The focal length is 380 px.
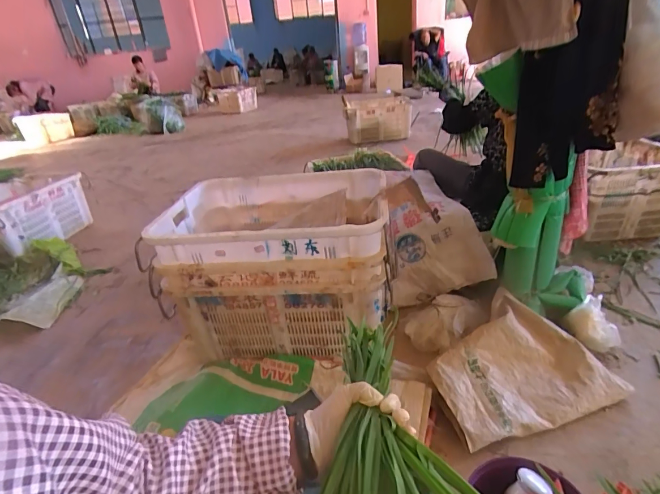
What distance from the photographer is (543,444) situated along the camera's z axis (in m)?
0.966

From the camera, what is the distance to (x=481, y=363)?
1.120 metres

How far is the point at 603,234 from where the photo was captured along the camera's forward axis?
1.906 m

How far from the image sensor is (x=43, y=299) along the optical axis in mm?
1688

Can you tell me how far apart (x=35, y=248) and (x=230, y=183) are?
140.8 centimetres

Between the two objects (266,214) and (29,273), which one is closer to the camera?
(266,214)

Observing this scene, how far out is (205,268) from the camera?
1.044 metres

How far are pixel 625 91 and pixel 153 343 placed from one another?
1621 mm

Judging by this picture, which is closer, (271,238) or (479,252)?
(271,238)

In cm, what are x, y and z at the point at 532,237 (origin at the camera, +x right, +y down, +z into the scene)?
(63.9, -3.1, 121.4)

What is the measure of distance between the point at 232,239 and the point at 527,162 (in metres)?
0.886

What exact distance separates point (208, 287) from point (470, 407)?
78.4 centimetres

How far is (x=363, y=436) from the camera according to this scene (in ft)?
1.378

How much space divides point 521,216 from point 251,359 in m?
0.954

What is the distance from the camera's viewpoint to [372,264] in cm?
101.3

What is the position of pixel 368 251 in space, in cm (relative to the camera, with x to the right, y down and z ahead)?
(9.9, 1.1, 99.9)

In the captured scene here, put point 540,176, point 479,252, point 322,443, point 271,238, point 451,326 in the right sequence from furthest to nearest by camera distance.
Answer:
point 479,252 > point 451,326 > point 540,176 > point 271,238 > point 322,443

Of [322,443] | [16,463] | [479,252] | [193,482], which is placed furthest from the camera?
[479,252]

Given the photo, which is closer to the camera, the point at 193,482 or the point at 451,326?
the point at 193,482

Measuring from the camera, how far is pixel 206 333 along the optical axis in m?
1.221

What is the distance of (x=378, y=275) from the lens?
40.77 inches

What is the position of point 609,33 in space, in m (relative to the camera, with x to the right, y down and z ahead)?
(0.684, -0.522, 0.939)

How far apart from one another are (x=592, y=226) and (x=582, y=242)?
0.328ft
